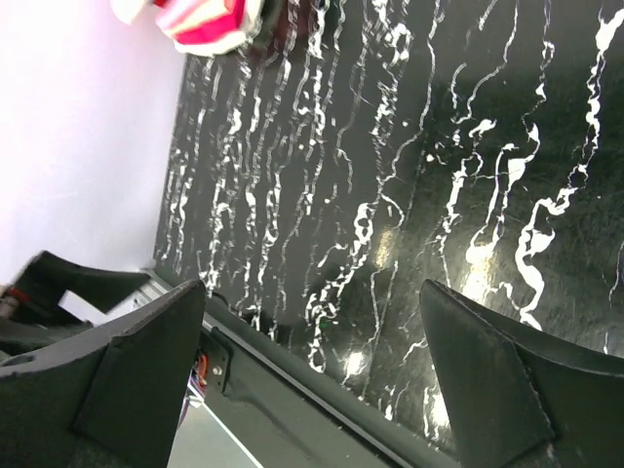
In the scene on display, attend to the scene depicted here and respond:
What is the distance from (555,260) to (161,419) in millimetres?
286

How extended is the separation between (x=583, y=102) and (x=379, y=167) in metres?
0.18

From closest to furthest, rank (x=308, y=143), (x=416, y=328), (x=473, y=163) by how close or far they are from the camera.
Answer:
1. (x=473, y=163)
2. (x=416, y=328)
3. (x=308, y=143)

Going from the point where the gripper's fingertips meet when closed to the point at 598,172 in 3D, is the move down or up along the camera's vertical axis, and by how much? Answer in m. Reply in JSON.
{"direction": "up", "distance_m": 0.066}

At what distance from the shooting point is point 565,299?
27.6 cm

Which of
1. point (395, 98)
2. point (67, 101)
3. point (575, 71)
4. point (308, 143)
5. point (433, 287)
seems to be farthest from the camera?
point (67, 101)

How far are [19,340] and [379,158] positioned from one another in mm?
373

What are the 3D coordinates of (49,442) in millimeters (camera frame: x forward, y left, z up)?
(65, 46, -35)

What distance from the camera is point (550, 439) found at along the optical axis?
0.07 m

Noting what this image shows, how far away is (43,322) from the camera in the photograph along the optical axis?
391mm

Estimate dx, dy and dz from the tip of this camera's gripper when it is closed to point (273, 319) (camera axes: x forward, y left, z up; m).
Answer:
(0.362, 0.055, -0.089)

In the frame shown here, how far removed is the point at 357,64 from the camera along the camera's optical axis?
43.7cm

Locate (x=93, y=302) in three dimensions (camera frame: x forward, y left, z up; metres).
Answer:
(0.443, 0.261, -0.075)

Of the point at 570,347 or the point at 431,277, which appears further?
the point at 431,277

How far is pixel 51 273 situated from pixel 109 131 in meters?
0.43

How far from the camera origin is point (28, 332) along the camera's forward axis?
330 mm

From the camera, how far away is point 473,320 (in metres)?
0.10

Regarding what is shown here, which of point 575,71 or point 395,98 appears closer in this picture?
point 575,71

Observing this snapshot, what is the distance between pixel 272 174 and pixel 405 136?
0.702 ft

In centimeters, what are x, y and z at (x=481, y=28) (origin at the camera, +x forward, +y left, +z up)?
(33.6, -14.7, 18.6)

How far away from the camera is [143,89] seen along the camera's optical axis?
0.77 meters

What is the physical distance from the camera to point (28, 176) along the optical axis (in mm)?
679

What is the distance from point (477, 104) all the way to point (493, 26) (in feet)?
0.22

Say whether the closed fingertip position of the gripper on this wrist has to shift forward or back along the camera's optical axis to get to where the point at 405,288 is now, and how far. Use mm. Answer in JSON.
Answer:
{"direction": "forward", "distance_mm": 223}

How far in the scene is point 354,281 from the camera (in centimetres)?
41.8

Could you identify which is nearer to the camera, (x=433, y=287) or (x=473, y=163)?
(x=433, y=287)

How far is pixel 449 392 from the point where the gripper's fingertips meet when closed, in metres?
0.06
